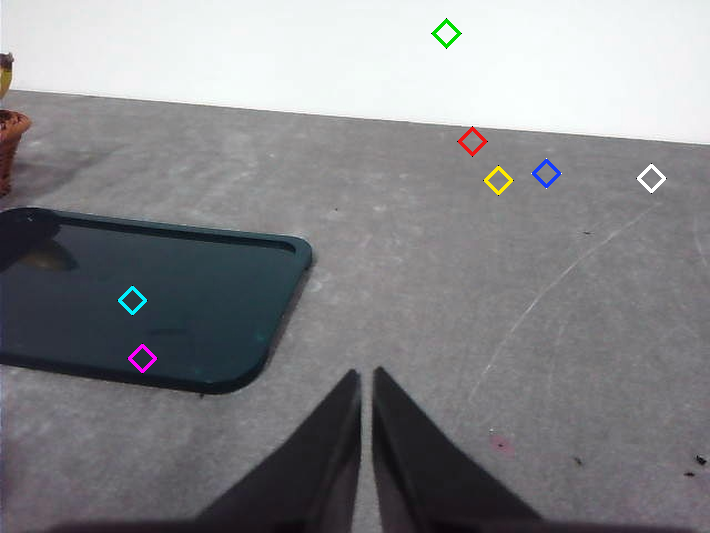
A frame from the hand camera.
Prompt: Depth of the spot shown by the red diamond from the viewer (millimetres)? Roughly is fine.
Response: 634 millimeters.

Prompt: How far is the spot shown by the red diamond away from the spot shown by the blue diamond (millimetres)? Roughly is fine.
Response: 118 millimeters.

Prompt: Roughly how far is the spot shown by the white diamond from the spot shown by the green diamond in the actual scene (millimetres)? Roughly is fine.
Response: 294 millimeters.

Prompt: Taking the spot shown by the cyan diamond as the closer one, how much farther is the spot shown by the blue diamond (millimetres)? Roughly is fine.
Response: 219 millimeters.

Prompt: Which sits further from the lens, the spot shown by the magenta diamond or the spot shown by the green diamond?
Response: The spot shown by the green diamond.

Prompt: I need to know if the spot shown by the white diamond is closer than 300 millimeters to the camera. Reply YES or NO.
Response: NO.

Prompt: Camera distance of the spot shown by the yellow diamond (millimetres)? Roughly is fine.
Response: 532 millimeters.

